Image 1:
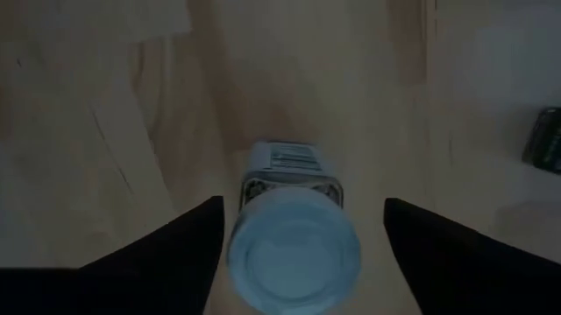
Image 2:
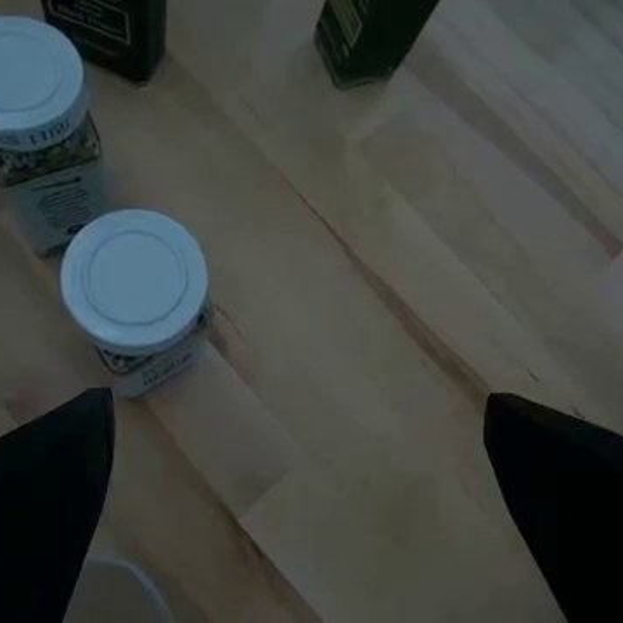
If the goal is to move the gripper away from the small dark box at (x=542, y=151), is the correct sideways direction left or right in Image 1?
left
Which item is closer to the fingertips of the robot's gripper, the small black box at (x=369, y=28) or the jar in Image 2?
jar
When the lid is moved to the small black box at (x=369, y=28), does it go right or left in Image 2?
right
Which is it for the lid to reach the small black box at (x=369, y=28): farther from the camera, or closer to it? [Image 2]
farther
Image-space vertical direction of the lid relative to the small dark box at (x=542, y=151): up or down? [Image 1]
down
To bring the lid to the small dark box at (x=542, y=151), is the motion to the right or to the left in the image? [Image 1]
right
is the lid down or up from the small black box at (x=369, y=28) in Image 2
down
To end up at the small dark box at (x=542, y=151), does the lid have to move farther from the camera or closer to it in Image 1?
farther
